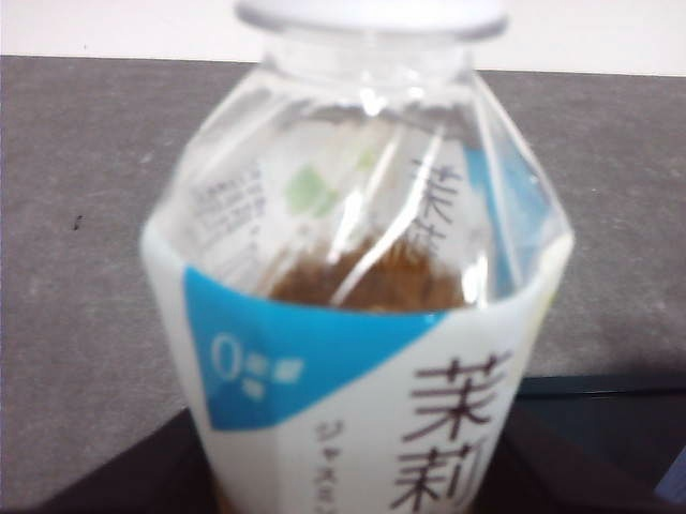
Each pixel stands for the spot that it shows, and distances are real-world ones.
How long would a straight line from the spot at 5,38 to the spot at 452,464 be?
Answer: About 60.7 cm.
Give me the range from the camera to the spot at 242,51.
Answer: About 52.4 cm.
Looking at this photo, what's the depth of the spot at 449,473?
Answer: About 7.0 cm.
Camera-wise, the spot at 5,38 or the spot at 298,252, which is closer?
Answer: The spot at 298,252.
